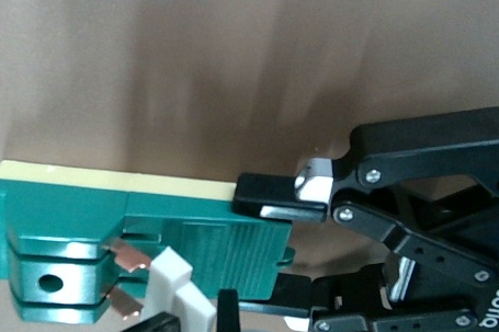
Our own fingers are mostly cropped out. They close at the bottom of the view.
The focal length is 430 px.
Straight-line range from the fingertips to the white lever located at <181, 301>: 3cm.
